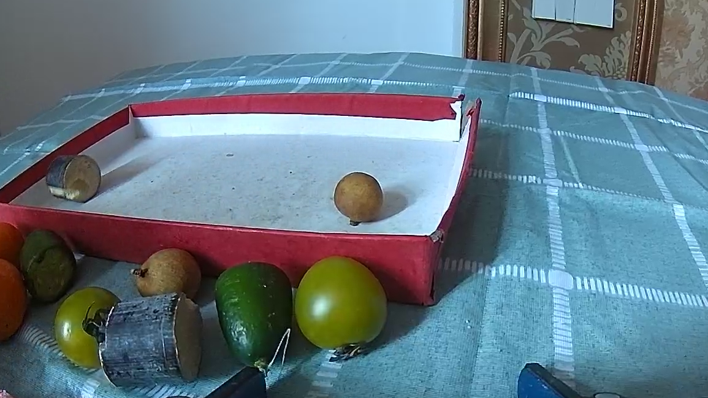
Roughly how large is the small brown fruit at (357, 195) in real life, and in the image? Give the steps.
Real size ≈ 2.8 cm
Edges: (342, 178), (377, 217)
Size in pixels = √((377 − 342)² + (217 − 178)²) = 52 px
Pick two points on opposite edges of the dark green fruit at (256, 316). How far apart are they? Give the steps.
Real size ≈ 2.7 cm
Edges: (217, 316), (291, 316)
Size in pixels = 291 − 217 = 74 px
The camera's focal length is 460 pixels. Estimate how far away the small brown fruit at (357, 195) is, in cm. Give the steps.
Distance from the camera = focal length × real size / size in pixels = 460 × 2.8 / 52 = 24.8 cm
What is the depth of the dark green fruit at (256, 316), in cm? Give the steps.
Distance from the camera = focal length × real size / size in pixels = 460 × 2.7 / 74 = 16.8 cm
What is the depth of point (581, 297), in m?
0.196
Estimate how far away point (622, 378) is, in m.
0.158
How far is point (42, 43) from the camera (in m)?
0.754
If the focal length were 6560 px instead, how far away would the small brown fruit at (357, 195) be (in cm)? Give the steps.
Distance from the camera = focal length × real size / size in pixels = 6560 × 2.8 / 52 = 353.2 cm
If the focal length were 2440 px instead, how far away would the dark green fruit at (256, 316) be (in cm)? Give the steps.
Distance from the camera = focal length × real size / size in pixels = 2440 × 2.7 / 74 = 89.0 cm
